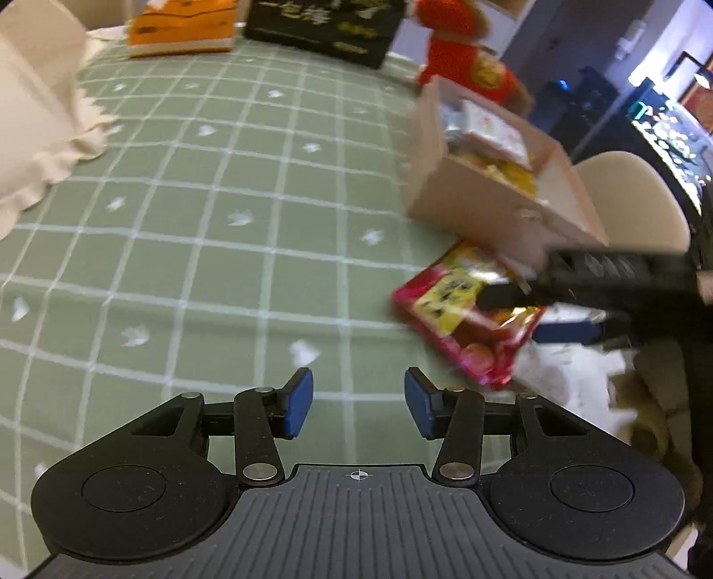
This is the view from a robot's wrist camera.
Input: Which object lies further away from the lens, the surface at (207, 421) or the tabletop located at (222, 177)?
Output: tabletop located at (222, 177)
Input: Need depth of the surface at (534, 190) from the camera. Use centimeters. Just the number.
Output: 33.2
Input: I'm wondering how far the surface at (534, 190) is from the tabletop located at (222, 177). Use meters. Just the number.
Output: 0.325
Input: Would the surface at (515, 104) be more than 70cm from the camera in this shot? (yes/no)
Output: no
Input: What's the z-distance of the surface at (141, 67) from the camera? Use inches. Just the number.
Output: 11.2
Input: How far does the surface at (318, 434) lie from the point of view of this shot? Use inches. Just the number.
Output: 6.6
